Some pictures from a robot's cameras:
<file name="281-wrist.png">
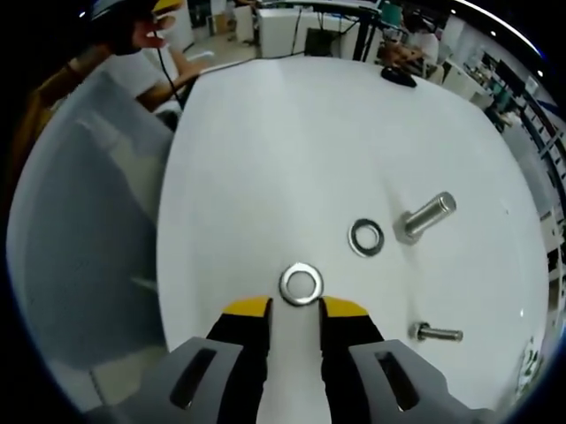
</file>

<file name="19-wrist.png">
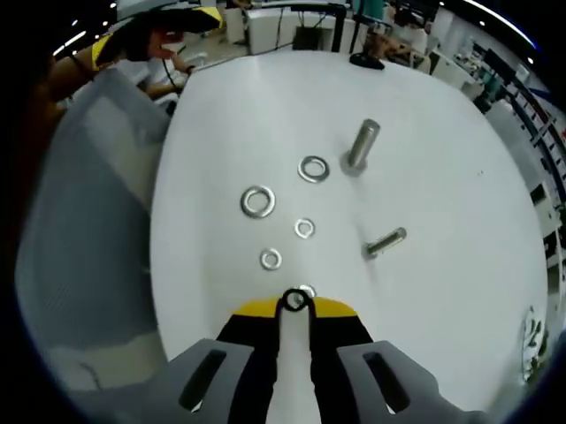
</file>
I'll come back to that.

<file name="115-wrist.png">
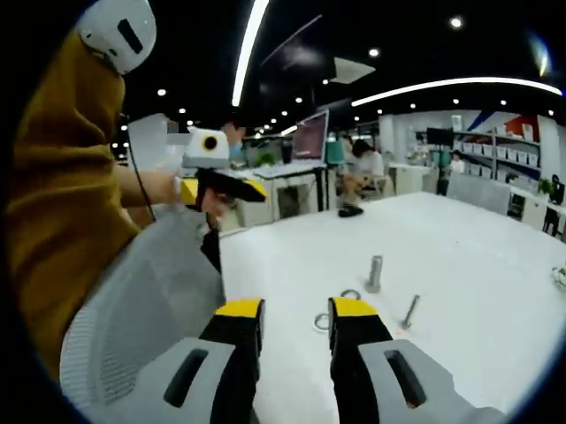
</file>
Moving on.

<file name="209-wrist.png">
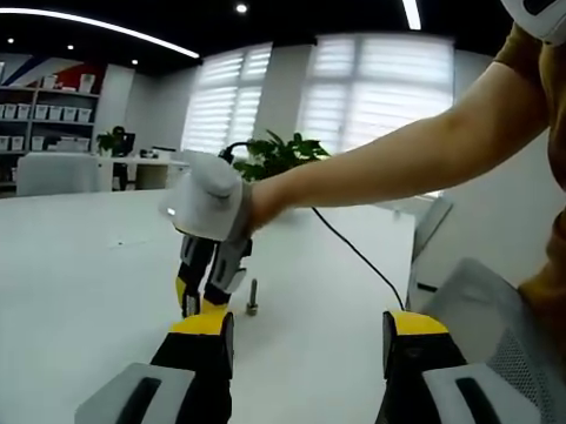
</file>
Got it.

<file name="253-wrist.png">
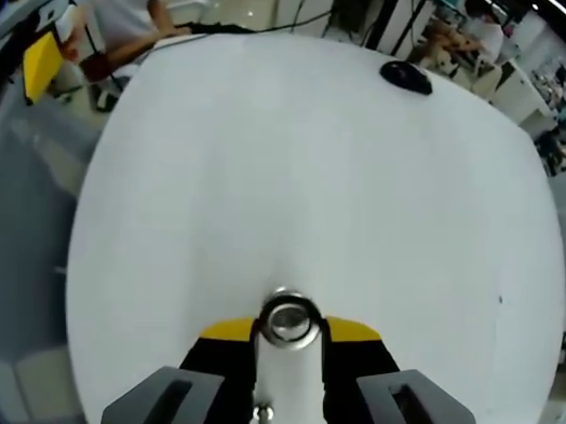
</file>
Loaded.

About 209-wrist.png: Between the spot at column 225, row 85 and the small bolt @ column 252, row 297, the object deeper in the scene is the spot at column 225, row 85.
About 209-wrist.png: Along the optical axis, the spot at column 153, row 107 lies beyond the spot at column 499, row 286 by 439.2 centimeters.
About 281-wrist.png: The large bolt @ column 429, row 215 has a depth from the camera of 11.9 centimeters.
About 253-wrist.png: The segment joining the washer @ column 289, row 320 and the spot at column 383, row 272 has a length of 12.8 centimeters.
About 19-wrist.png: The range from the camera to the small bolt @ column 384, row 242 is 13.6 centimeters.
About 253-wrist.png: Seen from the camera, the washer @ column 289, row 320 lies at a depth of 12.3 centimeters.
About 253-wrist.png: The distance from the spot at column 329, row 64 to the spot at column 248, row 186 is 25.1 centimeters.
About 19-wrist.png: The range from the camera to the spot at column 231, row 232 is 17.5 centimeters.
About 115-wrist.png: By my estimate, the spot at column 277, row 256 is 33.2 centimeters from the camera.
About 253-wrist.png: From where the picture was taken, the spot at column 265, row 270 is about 19.7 centimeters away.
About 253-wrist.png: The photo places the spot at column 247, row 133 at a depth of 24.3 centimeters.
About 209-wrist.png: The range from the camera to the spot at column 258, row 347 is 29.4 centimeters.
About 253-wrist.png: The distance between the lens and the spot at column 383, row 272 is 20.7 centimeters.
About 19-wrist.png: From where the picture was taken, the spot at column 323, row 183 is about 19.8 centimeters away.
